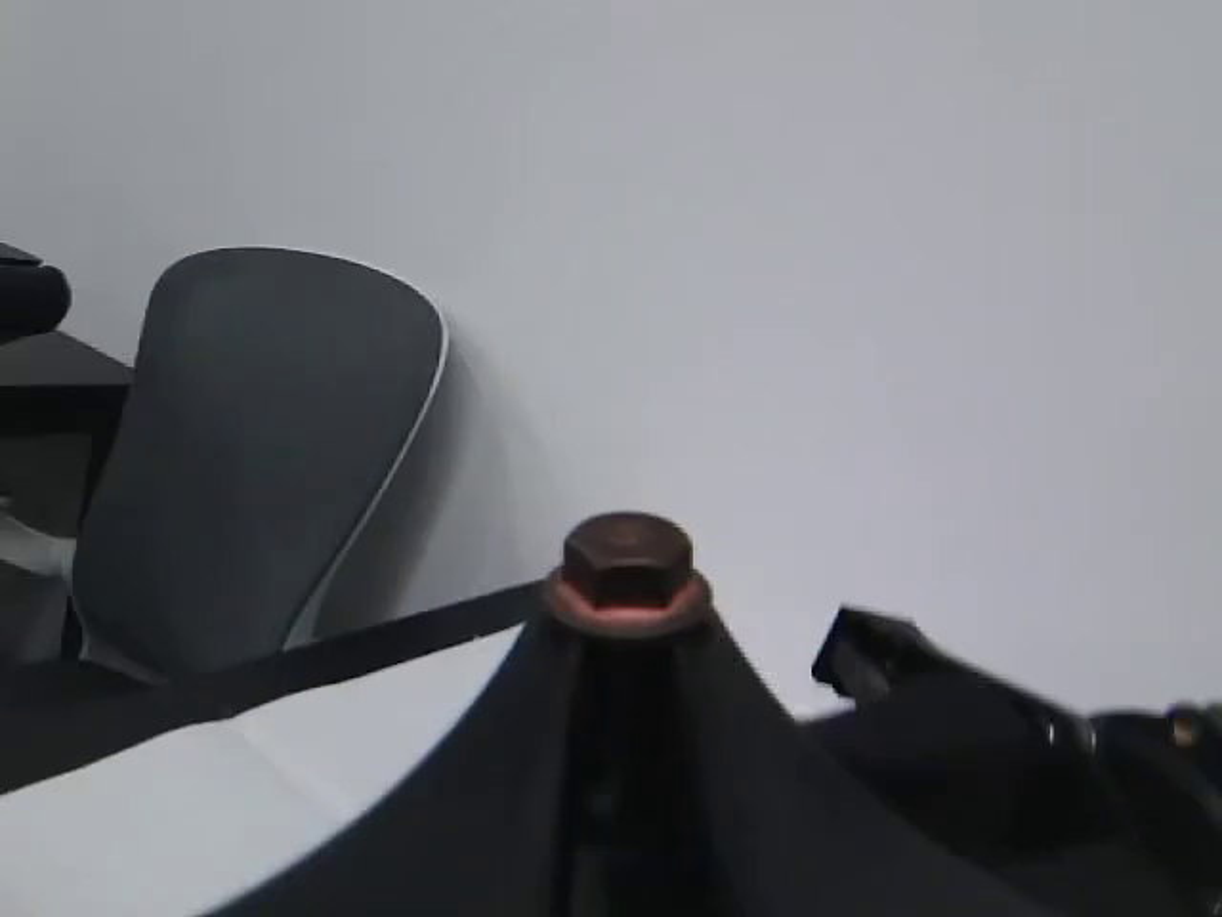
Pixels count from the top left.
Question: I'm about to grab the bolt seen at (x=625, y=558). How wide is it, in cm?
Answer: 1.5 centimetres

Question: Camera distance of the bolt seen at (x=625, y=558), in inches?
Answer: 4.0 inches

